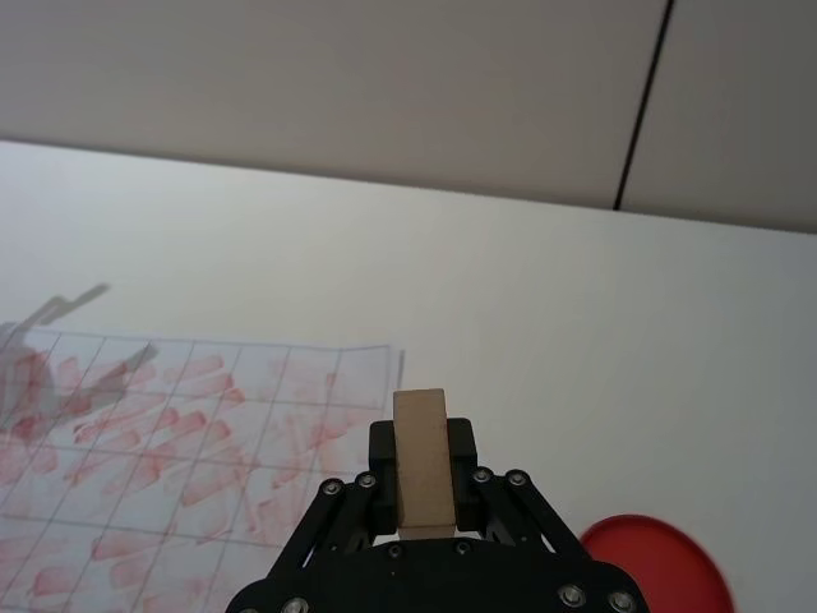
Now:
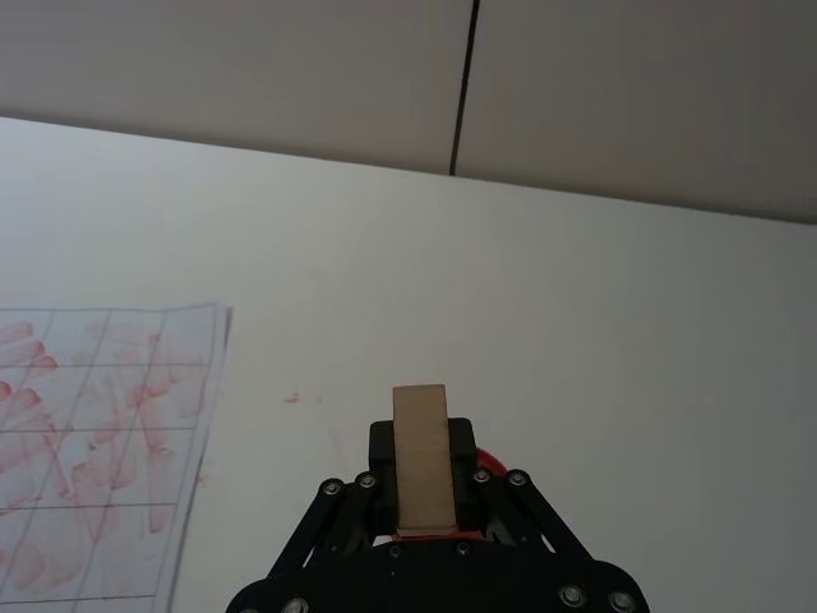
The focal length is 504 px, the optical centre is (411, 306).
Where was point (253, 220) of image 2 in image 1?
[420, 259]
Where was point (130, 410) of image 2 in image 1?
[310, 450]
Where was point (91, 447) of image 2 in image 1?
[275, 485]
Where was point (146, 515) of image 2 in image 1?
hidden
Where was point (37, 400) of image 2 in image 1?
[227, 432]
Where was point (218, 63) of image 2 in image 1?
[388, 106]
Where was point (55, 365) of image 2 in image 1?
[242, 399]
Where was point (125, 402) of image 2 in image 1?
[305, 442]
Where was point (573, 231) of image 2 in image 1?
[777, 275]
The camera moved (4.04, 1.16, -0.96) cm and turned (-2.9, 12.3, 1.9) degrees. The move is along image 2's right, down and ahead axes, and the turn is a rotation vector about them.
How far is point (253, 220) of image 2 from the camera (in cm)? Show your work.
In image 1: (420, 259)
Lens distortion: small
Without the rotation = (420, 259) rotated by (2.9, -12.3, -1.9) degrees = (308, 233)
Shift in x = 308 − 253 = 55 px
Pixels from centre = 308 − 411 = -103 px
Depth = (focal length × move right − pixels from centre × move ahead) / shift = (504 × 4.04 − (-103) × (-0.96)) / 55 = (2036.16 − 98.88) / 55 = 1937.28 / 55 = 35.2 cm
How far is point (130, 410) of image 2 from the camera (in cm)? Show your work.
In image 1: (310, 450)
Lens distortion: small
Without the rotation = (310, 450) rotated by (2.9, -12.3, -1.9) degrees = (198, 437)
Shift in x = 198 − 130 = 68 px
Pixels from centre = 198 − 411 = -213 px
Depth = (focal length × move right − pixels from centre × move ahead) / shift = (504 × 4.04 − (-213) × (-0.96)) / 68 = (2036.16 − 204.48) / 68 = 1831.68 / 68 = 26.9 cm
